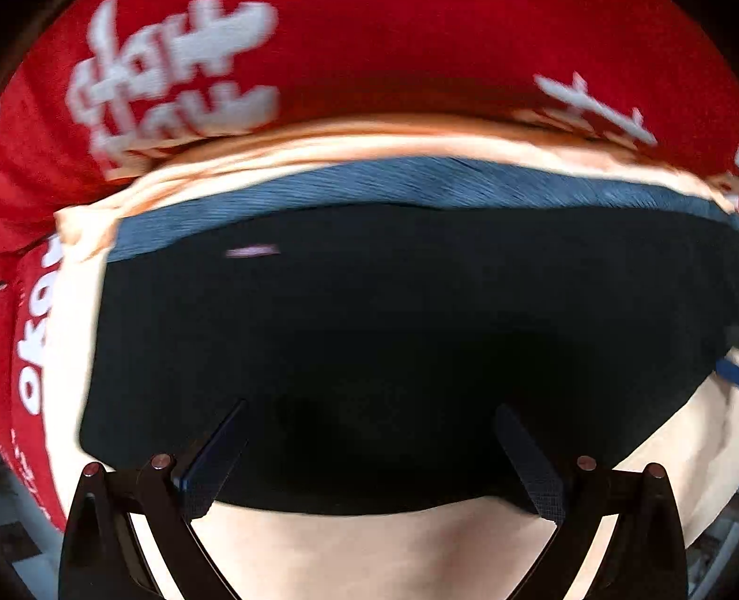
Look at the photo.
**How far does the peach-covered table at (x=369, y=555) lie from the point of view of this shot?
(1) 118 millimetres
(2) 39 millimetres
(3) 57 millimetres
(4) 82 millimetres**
1

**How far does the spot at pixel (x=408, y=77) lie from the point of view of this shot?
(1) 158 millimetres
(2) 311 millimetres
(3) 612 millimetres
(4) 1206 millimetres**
1

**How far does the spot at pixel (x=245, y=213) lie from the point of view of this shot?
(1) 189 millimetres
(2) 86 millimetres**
1

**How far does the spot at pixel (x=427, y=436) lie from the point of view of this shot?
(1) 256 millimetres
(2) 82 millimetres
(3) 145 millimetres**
3

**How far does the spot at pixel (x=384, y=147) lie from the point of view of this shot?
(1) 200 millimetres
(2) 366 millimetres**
1

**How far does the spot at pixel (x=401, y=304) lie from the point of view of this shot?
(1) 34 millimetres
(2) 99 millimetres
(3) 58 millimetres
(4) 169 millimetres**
4

